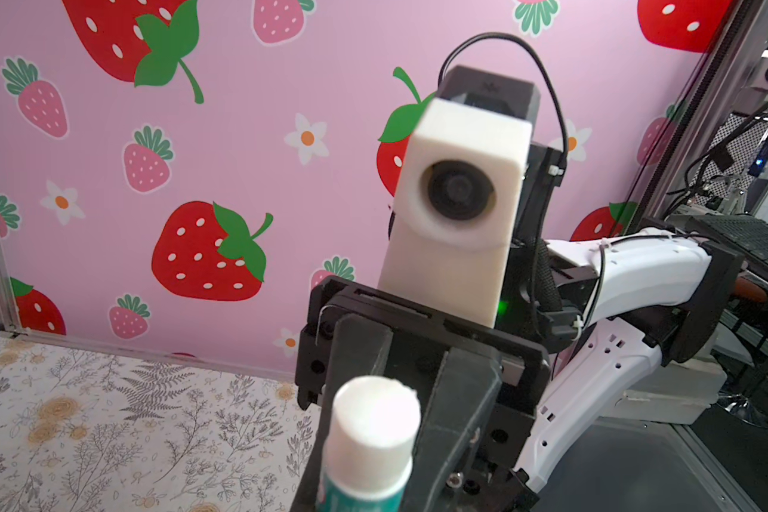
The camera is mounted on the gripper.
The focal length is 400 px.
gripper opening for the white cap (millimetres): 17
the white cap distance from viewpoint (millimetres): 76
